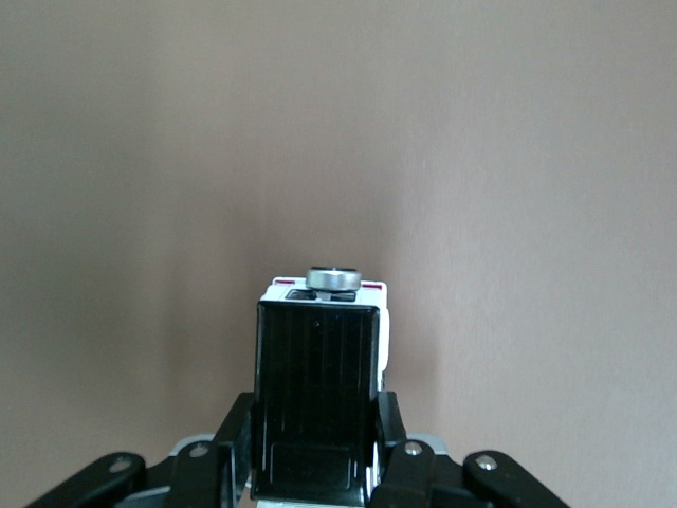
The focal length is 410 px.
Prompt: What is the distance between the surface at (220, 152) and the surface at (588, 242), measured point to point (centimeters)? Just the number.
Response: 17.2

Prompt: What's the depth of the surface at (220, 152) in this frame (centimeters)? Just the number.
Response: 19.2

Prompt: Which one's further back, the surface at (372, 279) or the surface at (309, 418)?
Response: surface at (372, 279)

Prompt: Which has the larger distance to the camera, the surface at (588, 242) or the surface at (381, 471)?
Response: surface at (588, 242)

